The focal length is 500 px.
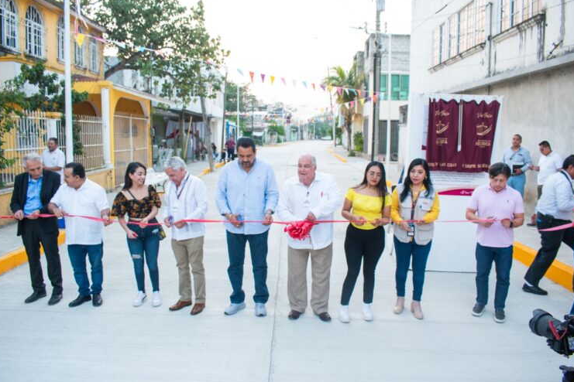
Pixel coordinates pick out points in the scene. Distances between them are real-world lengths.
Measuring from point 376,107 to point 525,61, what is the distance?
543 inches

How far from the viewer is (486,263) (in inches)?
208

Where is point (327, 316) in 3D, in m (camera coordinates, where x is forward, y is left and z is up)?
(5.11, -0.41, -1.29)

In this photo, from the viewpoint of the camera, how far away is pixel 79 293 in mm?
5771

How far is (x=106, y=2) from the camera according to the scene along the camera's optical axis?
59.6ft

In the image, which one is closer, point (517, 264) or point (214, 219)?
point (517, 264)

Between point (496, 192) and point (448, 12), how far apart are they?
12.1 meters

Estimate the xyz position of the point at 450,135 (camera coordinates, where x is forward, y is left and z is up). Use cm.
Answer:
(680, -224, 76)

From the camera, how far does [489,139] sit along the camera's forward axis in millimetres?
6892

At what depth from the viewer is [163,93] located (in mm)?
19894

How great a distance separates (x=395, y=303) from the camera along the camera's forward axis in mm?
5646

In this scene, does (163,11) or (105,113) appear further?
(163,11)

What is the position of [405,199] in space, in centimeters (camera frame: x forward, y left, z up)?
(535, -128, -9)

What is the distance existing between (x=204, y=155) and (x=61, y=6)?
17867 millimetres

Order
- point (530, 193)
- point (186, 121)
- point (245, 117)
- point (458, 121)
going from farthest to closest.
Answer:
point (245, 117)
point (186, 121)
point (530, 193)
point (458, 121)

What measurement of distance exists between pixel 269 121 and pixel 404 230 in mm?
69186

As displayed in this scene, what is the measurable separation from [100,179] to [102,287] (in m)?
8.87

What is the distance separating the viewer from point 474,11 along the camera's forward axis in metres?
13.6

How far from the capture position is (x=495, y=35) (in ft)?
39.4

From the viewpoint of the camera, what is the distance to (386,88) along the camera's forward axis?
31.0 metres

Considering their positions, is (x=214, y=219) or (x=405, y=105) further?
(x=405, y=105)

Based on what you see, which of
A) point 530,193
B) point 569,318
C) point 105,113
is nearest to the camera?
point 569,318

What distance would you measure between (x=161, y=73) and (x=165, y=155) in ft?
23.7
